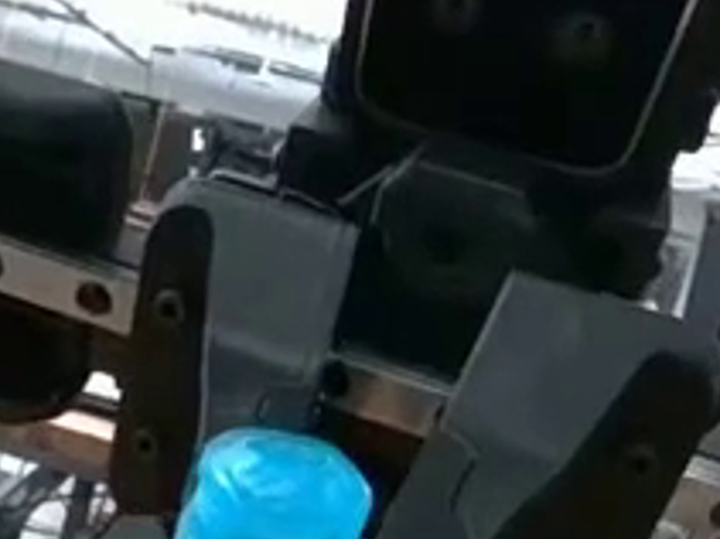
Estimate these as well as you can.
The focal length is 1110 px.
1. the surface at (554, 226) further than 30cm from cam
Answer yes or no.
No.
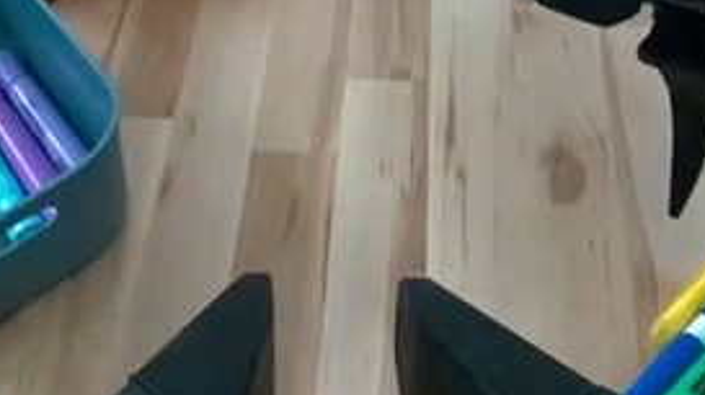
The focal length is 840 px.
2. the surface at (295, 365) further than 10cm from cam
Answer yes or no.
Yes.
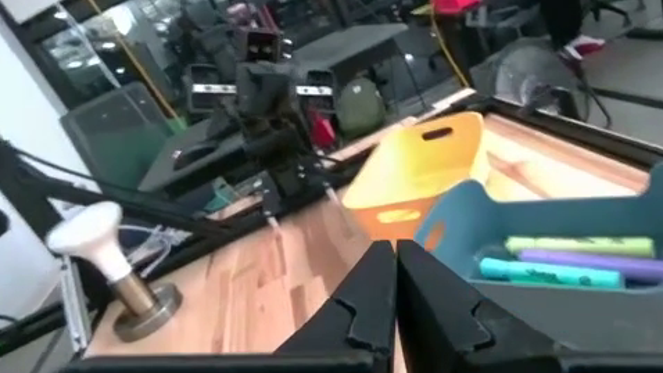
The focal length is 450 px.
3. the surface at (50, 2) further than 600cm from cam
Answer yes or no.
No.
